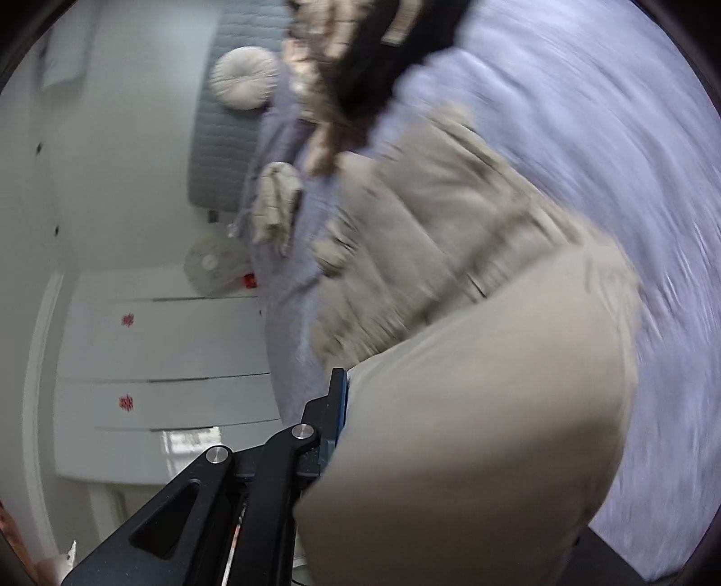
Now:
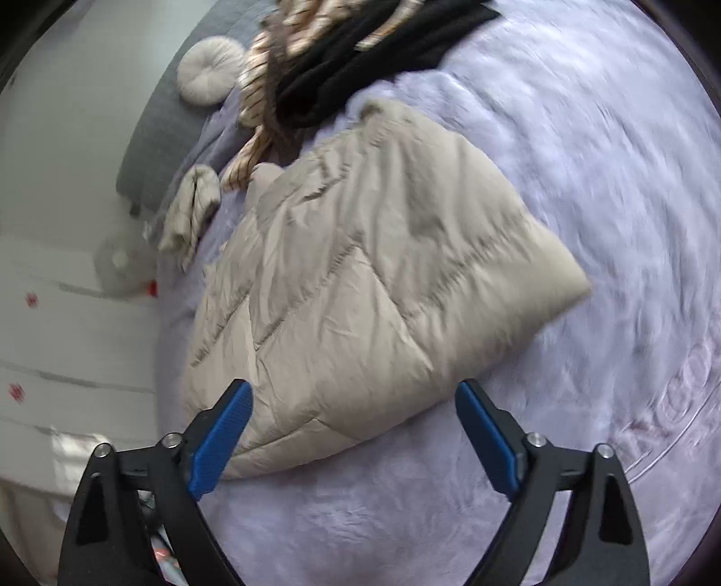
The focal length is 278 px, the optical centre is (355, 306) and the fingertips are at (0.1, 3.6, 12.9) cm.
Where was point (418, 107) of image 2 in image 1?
[454, 87]
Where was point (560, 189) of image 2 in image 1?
[570, 141]
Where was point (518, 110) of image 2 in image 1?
[526, 78]
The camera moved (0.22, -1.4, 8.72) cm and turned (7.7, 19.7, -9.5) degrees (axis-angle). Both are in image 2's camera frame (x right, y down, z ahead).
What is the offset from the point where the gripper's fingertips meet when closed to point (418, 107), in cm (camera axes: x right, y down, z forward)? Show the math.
Same point in image 1: (454, 87)
Lens distortion: too large to triangulate
Depth: about 21.9 cm
Right of the camera: about 6.3 cm
Down from the camera: about -19.8 cm
From the fingertips = (right, down, depth) - fingertips = (6.3, -19.8, 21.9) - (0.1, 3.6, 12.9) = (6.2, -23.4, 9.0) cm
If I closed now, would that point be between the fingertips? no
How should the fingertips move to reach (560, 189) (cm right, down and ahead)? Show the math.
Same point in image 1: (570, 141)
Lens distortion: too large to triangulate
Depth: about 12.7 cm
Right of the camera: about 12.9 cm
Down from the camera: about -7.4 cm
From the fingertips = (right, down, depth) - fingertips = (12.9, -7.4, 12.7) - (0.1, 3.6, 12.9) = (12.8, -11.0, -0.2) cm
If I closed now, would that point be between the fingertips? no
